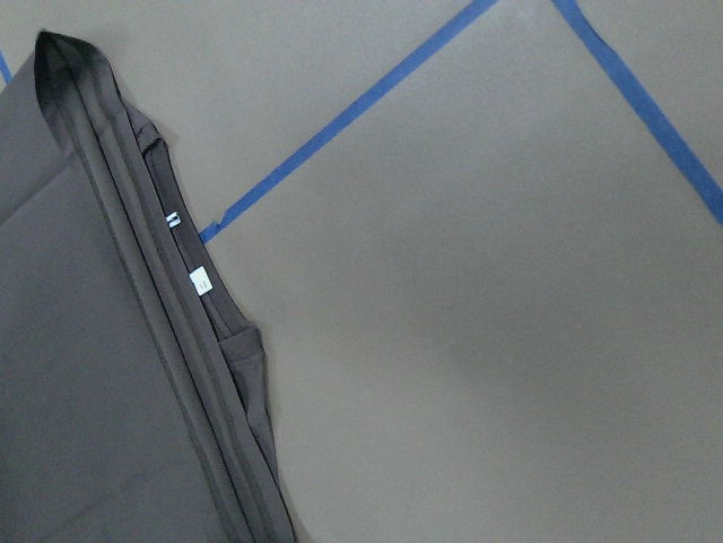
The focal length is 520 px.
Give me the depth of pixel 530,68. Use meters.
The camera is 0.30m from pixel 530,68.
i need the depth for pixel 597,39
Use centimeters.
Its depth is about 28cm.
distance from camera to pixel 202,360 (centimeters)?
Pixel 202,360 sits about 39cm away.
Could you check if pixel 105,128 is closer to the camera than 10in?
no
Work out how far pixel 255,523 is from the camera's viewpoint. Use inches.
It's roughly 15in from the lens.
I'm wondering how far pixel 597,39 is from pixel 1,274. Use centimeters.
I get 53cm.
